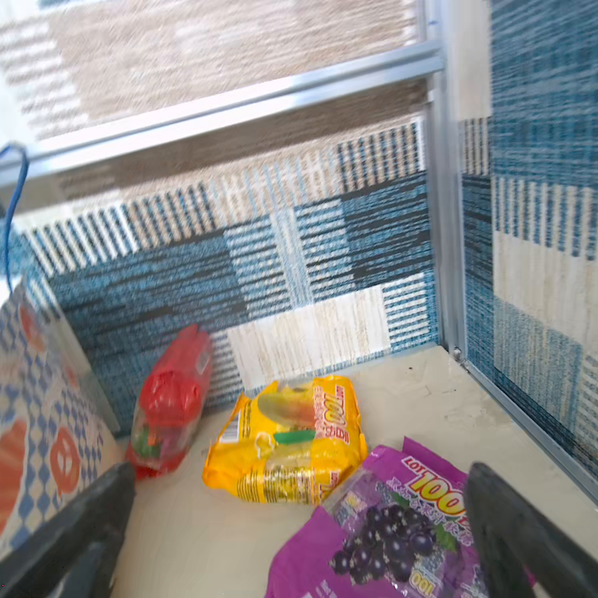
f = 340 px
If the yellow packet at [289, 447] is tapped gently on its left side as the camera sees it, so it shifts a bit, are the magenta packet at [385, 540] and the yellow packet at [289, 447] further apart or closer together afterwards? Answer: Closer together.
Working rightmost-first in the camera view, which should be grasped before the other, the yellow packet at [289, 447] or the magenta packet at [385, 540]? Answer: The magenta packet.
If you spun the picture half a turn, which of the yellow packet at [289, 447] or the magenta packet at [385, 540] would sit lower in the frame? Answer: The yellow packet.
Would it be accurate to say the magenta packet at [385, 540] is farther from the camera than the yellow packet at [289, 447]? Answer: No.
